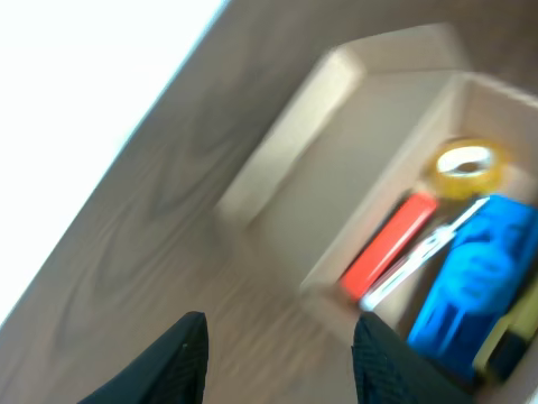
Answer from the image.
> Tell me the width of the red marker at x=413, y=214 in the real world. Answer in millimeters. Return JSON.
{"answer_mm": 22}
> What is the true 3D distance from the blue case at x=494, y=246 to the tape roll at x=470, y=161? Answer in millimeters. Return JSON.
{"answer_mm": 72}
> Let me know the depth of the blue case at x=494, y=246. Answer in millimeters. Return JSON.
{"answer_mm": 288}
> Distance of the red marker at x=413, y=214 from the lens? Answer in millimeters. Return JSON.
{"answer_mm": 296}
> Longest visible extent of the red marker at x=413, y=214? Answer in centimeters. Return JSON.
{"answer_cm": 10.4}
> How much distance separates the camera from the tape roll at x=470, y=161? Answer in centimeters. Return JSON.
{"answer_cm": 30.1}
